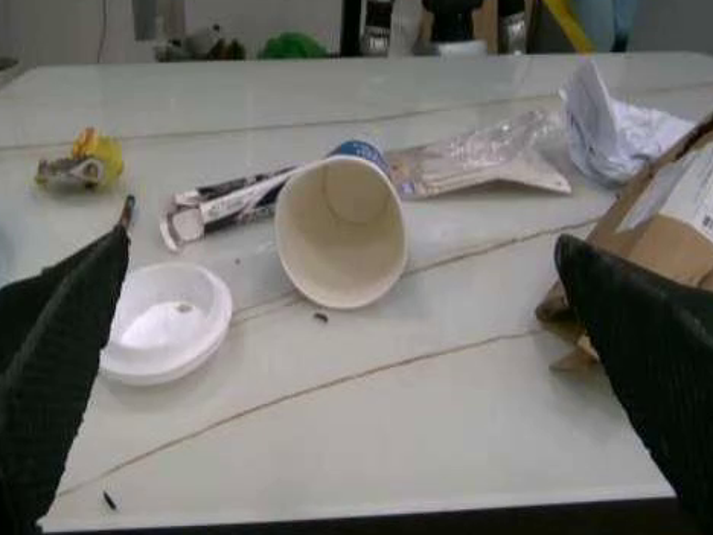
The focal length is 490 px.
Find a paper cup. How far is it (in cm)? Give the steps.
Location: (342, 241)
Edges: (279, 253), (399, 207)
Size in pixels = √((399 - 279)² + (253 - 207)²) = 129 px
Actual size ≈ 8.6 cm
Distance = focal length · actual size / size in pixels = 490 · 8.6 / 129 = 32.7 cm
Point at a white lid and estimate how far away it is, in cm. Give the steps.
Location: (172, 317)
Edges: (150, 382), (189, 264)
Size in pixels = √((189 - 150)² + (382 - 264)²) = 124 px
Actual size ≈ 8.2 cm
Distance = focal length · actual size / size in pixels = 490 · 8.2 / 124 = 32.4 cm
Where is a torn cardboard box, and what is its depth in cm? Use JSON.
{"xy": [697, 218], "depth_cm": 29.5}
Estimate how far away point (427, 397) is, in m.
0.286
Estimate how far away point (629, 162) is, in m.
0.470
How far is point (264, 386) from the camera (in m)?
0.294
